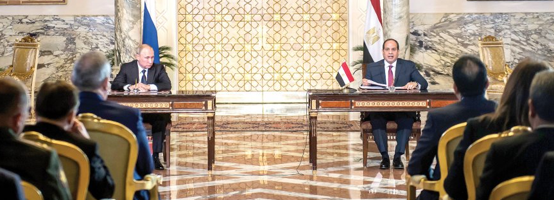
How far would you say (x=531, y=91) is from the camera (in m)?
2.71

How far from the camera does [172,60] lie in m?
13.5

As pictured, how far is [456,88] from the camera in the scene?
4.30 metres

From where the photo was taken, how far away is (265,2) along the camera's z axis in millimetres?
14431

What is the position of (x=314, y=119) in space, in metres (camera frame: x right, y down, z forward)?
(0.36, 0.19, 7.67)

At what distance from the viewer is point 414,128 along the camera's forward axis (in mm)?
8056

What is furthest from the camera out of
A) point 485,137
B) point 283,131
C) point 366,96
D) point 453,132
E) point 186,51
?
point 186,51

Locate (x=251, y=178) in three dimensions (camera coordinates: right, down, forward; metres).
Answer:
(-0.24, 0.74, 7.50)

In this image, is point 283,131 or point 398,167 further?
point 283,131

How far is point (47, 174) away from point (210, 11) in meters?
12.0

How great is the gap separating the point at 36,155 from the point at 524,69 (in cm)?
197

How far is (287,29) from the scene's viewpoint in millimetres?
14486

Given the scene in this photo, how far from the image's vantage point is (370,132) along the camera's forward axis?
8025 mm

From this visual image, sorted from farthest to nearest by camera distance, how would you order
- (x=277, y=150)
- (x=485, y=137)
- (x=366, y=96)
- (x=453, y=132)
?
(x=277, y=150)
(x=366, y=96)
(x=453, y=132)
(x=485, y=137)

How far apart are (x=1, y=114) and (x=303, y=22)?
12046 mm

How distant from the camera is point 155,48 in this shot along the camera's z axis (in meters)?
11.5

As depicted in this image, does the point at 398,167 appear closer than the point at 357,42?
Yes

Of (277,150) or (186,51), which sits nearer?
(277,150)

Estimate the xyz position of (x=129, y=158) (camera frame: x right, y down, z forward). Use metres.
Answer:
(-0.71, 0.28, 3.83)

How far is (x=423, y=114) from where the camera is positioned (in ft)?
43.3

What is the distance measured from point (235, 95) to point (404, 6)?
3.75m

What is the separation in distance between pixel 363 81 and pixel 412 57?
5.40 meters

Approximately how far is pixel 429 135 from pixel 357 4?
9.41 meters
